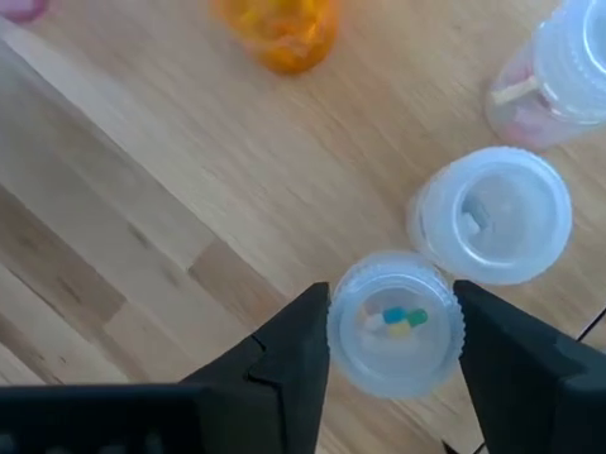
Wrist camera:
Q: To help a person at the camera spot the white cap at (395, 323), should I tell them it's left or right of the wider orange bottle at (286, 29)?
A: right
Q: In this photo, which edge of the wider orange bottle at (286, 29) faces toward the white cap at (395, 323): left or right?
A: right
